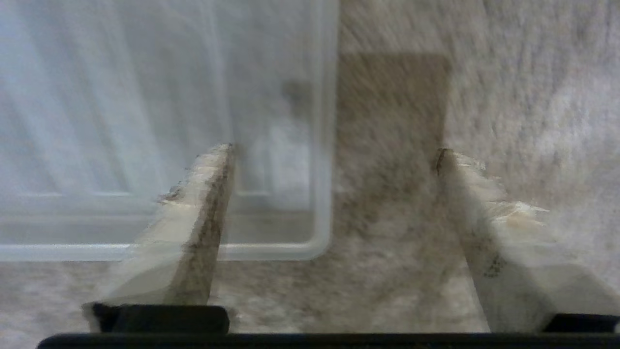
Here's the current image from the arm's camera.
Question: Give me the range from the camera to pixel (405,245).
1) 8.0 centimeters
2) 16.2 centimeters
3) 4.0 centimeters
4) 32.5 centimeters
Answer: 2) 16.2 centimeters

Question: Relative to the camera, is pixel (568,116) nearer than pixel (269,253)?
1) Yes
2) No
Answer: 1) Yes

Question: Distance of pixel (329,67) from the lens?
1) 11.7 centimeters
2) 3.1 centimeters
3) 6.0 centimeters
Answer: 1) 11.7 centimeters

Question: Depth reading at pixel (39,38)?
1) 7.7 centimeters
2) 5.2 centimeters
3) 11.4 centimeters
4) 17.0 centimeters
Answer: 3) 11.4 centimeters

Question: Please determine how far apart pixel (39,38) and pixel (329,67) are.
1) 3.7 centimeters
2) 18.4 centimeters
3) 10.8 centimeters
4) 6.3 centimeters
Answer: 3) 10.8 centimeters

Question: What is the distance between the camera and pixel (471,132)?
1) 12.9 centimeters
2) 19.0 centimeters
3) 8.8 centimeters
Answer: 1) 12.9 centimeters

